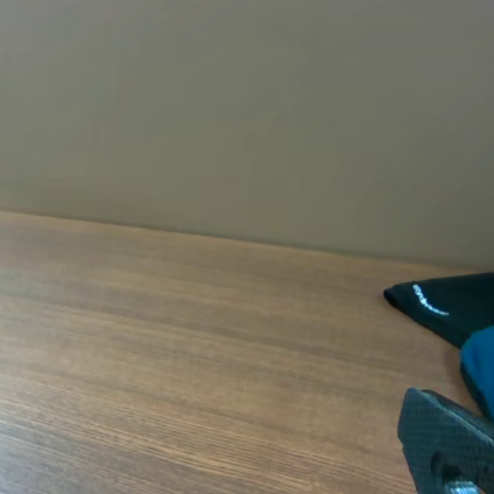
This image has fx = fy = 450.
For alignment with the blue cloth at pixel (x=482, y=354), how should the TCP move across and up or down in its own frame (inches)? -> You'd move 9.6 inches to the right and 6.8 inches down.
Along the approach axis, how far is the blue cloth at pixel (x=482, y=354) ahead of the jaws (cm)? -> Approximately 23.7 centimeters.
